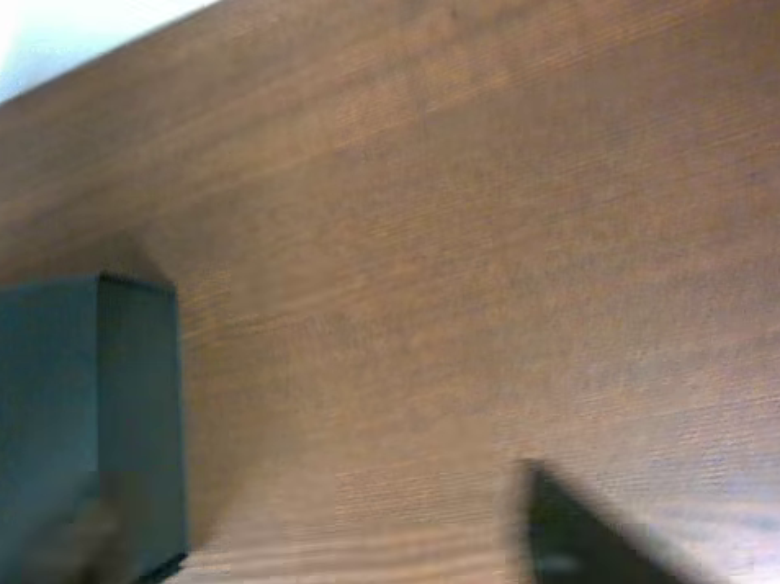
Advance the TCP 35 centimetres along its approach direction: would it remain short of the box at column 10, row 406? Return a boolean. False
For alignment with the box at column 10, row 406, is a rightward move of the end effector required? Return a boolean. False
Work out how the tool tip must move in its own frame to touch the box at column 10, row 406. 18.3 centimetres left / 11.2 centimetres down / 17.2 centimetres forward
